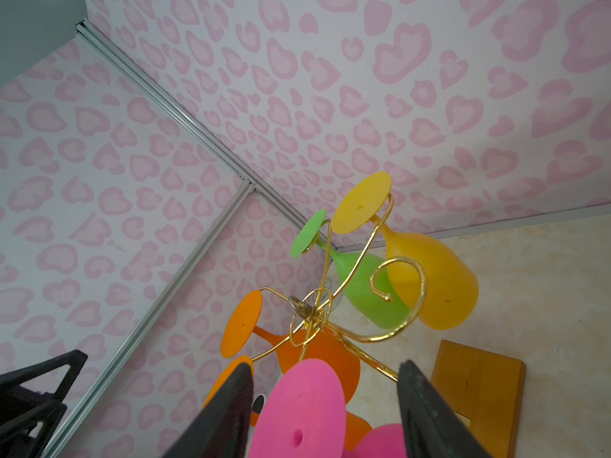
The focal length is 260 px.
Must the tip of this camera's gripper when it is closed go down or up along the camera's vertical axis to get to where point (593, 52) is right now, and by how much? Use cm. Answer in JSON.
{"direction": "up", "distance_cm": 24.8}

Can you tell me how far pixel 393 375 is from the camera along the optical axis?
291 millimetres

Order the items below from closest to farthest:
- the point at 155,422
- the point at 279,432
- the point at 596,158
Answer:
the point at 279,432, the point at 596,158, the point at 155,422

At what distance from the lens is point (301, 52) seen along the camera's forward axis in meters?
0.49

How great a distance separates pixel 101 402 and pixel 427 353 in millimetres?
763

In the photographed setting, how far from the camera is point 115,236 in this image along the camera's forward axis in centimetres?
70.7

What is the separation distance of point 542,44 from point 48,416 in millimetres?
637

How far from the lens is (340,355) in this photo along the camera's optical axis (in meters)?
0.33

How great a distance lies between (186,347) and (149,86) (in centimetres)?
70.8

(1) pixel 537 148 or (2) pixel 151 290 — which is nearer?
(1) pixel 537 148

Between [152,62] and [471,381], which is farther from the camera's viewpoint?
[152,62]

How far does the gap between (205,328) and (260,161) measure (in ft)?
1.65

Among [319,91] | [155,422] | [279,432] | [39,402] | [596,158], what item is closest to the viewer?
[279,432]

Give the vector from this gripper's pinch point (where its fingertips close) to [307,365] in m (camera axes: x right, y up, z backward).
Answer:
(-0.003, -0.032, -0.073)

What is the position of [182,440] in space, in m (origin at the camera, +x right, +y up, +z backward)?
(-0.029, -0.048, -0.063)

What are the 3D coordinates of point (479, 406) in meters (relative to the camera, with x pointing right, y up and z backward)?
(0.243, -0.232, -0.340)

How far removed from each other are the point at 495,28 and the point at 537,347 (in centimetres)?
41.2

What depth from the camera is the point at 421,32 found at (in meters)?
0.36

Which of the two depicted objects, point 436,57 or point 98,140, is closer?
point 436,57

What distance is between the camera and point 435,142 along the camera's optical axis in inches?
18.68

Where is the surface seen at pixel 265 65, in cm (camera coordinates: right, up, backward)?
(-8.2, 32.3, -55.0)

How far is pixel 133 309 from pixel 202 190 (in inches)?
14.15

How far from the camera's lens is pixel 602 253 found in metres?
0.34

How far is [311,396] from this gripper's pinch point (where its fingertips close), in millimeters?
65

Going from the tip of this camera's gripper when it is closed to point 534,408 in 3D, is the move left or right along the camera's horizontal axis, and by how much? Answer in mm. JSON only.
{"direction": "right", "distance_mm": 291}

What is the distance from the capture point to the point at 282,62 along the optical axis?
523 mm

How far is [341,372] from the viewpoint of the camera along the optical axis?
0.32m
